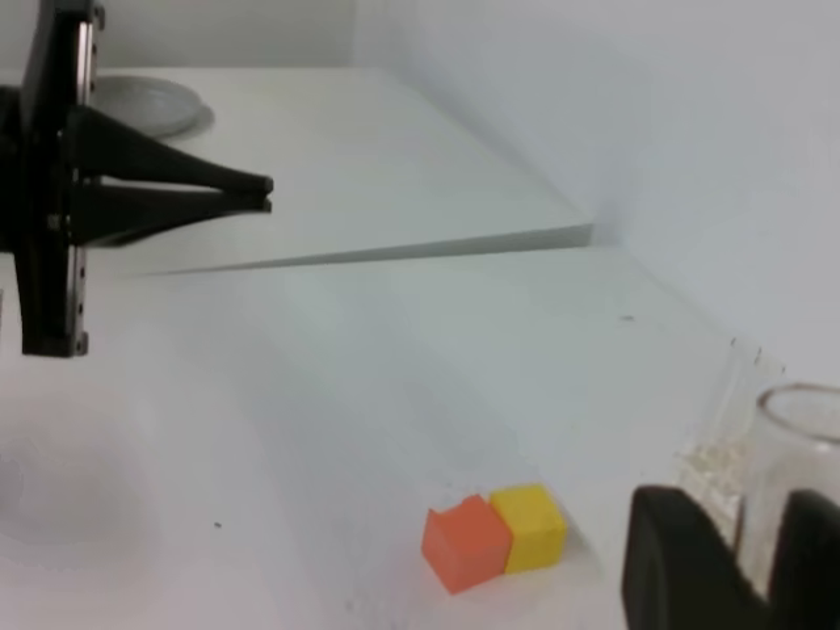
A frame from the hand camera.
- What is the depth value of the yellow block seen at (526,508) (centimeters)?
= 48.1
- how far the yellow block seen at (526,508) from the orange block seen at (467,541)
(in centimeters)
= 4.8
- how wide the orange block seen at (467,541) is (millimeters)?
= 50
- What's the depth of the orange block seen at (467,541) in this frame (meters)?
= 0.455
